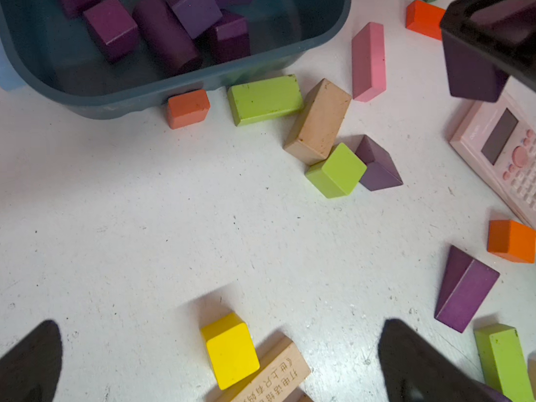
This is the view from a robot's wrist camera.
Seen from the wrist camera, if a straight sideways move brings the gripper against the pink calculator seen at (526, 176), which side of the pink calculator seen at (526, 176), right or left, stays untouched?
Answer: Right
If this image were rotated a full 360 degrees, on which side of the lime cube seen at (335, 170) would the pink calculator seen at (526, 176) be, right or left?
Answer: Right
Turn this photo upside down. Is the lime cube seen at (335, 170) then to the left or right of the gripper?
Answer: Left
